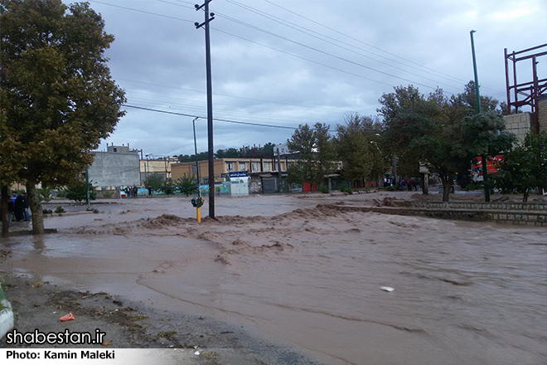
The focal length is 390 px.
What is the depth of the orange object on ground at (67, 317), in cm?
428.5
